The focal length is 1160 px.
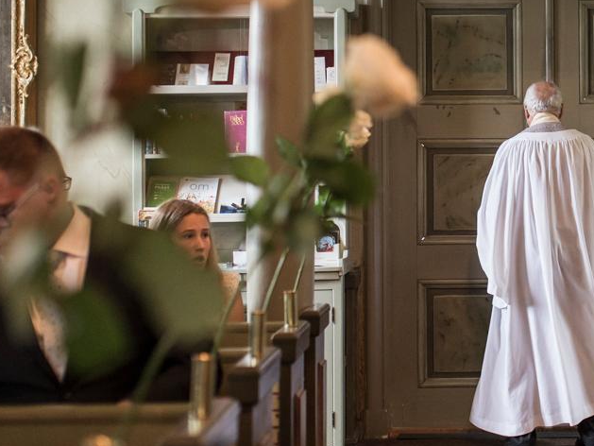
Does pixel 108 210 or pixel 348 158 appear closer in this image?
pixel 108 210

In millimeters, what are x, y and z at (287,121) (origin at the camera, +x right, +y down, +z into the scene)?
(-34, -376, 4311)

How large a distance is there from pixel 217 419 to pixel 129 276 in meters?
0.99

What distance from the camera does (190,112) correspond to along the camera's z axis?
853 mm

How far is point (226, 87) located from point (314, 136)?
16.3 ft

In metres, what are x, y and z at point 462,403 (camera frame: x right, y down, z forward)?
(0.92, 1.00, 6.35)

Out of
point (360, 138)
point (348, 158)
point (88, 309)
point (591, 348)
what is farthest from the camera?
point (591, 348)

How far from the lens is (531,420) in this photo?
5.61 m

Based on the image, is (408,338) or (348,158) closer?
(348,158)

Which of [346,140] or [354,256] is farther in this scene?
[354,256]

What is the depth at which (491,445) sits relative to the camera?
19.6ft

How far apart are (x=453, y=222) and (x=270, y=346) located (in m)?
3.50

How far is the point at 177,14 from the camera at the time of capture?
556cm

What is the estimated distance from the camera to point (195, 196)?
6039mm

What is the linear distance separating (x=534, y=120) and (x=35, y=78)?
8.73 ft

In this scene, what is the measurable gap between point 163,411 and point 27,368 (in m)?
0.67

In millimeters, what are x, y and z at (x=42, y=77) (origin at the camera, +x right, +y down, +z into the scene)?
(-1373, -780, 6343)

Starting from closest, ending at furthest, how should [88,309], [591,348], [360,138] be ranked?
[88,309], [360,138], [591,348]

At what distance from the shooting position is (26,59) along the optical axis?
627 cm

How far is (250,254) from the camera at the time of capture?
13.4 ft

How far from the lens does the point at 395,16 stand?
253 inches

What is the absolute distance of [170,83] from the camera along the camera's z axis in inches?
241

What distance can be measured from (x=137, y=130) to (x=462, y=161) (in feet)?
18.7
